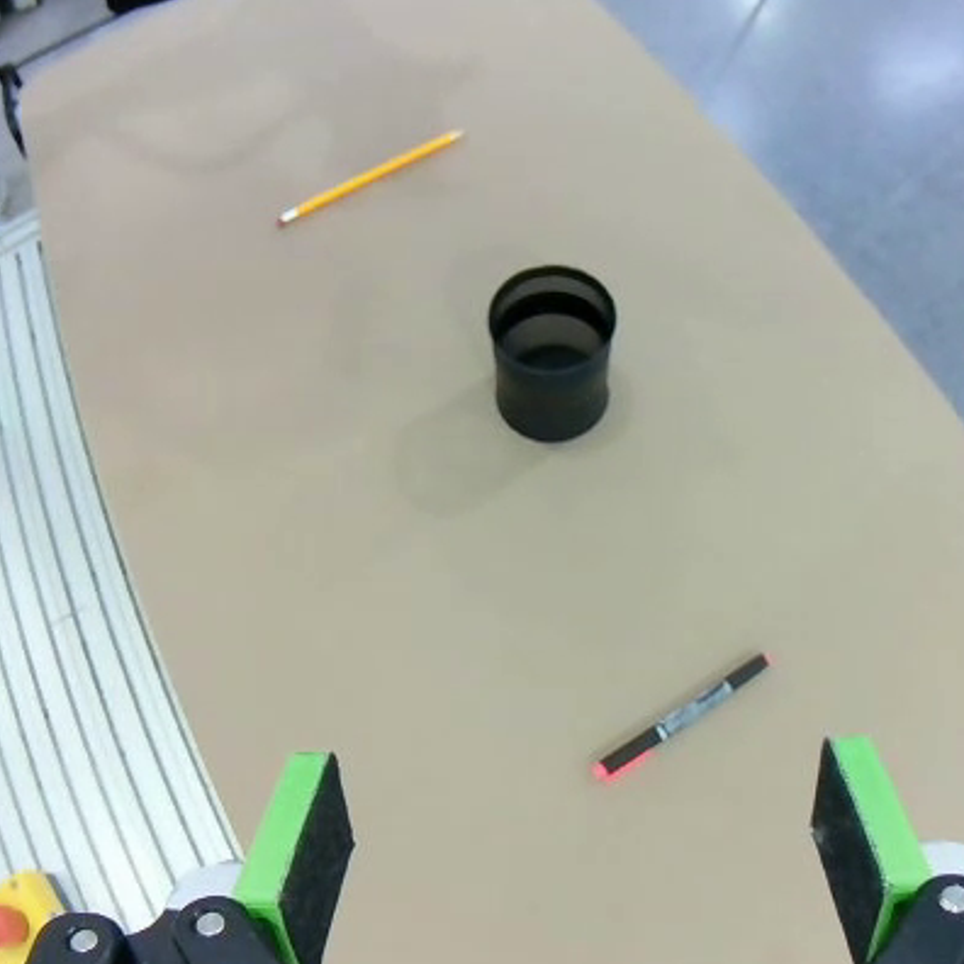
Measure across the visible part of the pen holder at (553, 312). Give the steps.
Real size: about 12.1 cm
Edges: (552, 266), (552, 441)
Apparent size = 441 - 266 = 175 px
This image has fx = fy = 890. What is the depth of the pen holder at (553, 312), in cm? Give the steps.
Depth = focal length * real size / apparent size = 890 * 12.1 / 175 = 61.5 cm
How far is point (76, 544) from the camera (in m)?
0.739
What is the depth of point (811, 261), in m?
0.689
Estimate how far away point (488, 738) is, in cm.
55.0
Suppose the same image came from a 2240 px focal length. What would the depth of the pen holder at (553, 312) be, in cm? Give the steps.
Depth = focal length * real size / apparent size = 2240 * 12.1 / 175 = 154.9 cm
